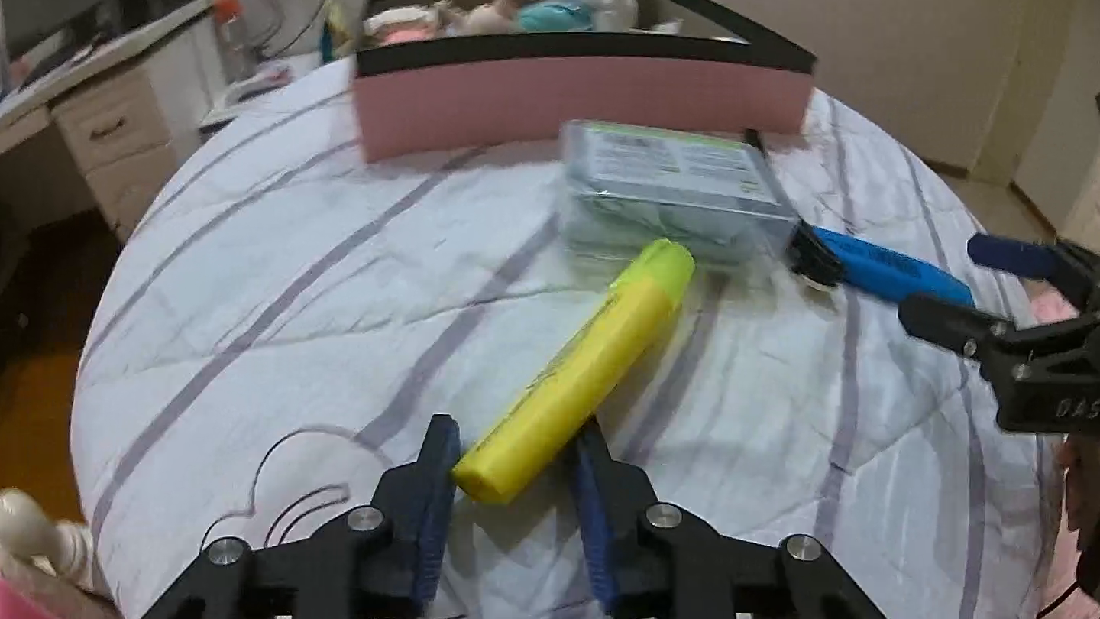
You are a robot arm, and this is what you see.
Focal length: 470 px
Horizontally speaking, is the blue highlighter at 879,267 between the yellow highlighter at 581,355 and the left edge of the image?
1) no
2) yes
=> 1
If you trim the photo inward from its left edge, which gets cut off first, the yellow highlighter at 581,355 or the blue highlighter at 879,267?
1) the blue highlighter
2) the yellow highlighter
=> 2
